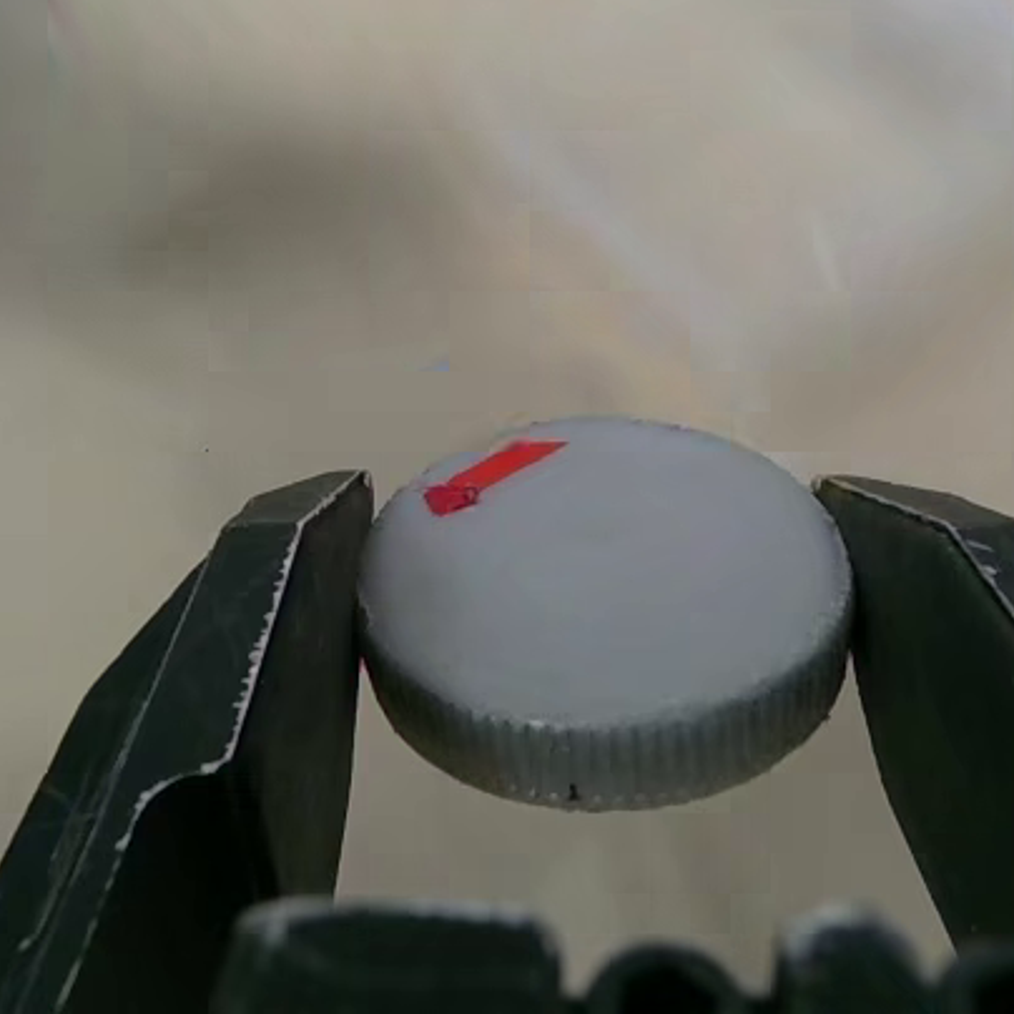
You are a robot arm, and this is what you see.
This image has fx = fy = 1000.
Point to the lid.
(x=601, y=603)
